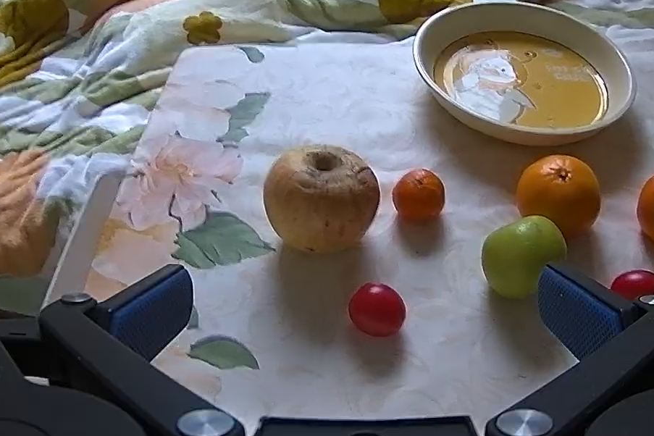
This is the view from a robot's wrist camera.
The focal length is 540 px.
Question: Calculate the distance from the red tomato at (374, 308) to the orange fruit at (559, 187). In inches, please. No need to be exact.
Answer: 5 inches

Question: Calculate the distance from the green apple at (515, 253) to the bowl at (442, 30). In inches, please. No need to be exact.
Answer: 10 inches

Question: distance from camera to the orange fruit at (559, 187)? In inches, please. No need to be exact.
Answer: 13 inches

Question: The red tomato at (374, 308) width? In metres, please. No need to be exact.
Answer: 0.03 metres

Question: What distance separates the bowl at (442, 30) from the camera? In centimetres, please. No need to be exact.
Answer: 50 centimetres

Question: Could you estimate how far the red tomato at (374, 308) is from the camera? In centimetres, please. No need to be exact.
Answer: 29 centimetres

